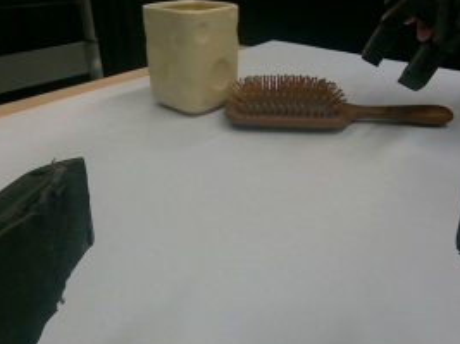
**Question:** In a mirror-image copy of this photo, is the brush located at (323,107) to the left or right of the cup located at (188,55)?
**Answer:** left

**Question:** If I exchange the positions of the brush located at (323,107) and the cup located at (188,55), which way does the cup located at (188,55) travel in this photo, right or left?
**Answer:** right

